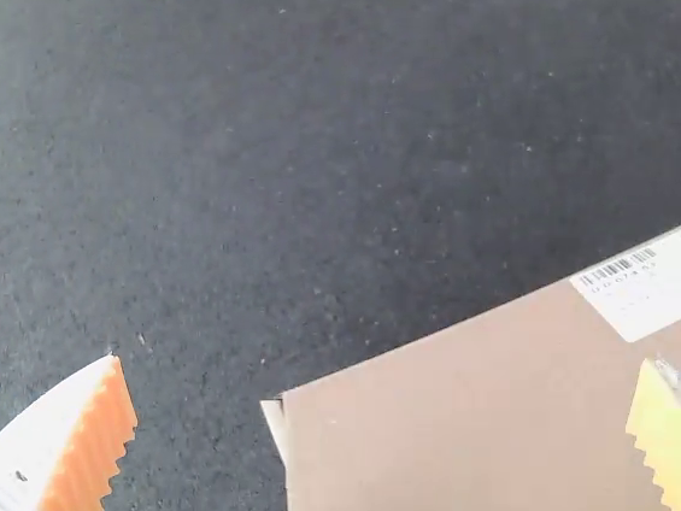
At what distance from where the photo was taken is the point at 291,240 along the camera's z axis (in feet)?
0.99

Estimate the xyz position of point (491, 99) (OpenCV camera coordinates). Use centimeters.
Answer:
(7.1, -7.5, 30.5)

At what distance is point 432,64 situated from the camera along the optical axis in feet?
1.03

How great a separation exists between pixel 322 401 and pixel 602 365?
0.08 meters

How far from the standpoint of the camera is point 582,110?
0.30 m

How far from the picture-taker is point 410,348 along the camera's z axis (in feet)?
0.62

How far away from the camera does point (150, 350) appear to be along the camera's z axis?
297 mm

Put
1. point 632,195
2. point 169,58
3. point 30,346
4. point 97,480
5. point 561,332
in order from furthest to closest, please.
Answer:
point 169,58
point 30,346
point 632,195
point 561,332
point 97,480

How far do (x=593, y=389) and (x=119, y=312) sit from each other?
22.1 centimetres

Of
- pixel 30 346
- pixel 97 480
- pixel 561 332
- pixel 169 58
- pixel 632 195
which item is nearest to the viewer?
pixel 97 480

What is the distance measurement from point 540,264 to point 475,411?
11.8 centimetres

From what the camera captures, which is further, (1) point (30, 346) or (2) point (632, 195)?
(1) point (30, 346)

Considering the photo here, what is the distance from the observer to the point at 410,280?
28.8 centimetres

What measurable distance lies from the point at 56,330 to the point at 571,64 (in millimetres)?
293

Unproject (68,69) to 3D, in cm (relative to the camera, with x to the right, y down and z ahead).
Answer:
(-16.6, -11.2, 35.2)

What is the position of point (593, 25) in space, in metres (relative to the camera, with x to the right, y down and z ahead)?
(0.130, -0.122, 0.308)

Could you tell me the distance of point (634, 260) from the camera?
187mm

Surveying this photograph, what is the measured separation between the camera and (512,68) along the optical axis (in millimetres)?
308

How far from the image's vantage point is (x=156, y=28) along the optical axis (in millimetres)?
348

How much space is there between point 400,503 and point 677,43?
27.4 cm

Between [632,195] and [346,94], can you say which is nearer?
[632,195]

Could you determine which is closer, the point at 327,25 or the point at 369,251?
the point at 369,251

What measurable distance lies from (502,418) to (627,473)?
1.65 inches
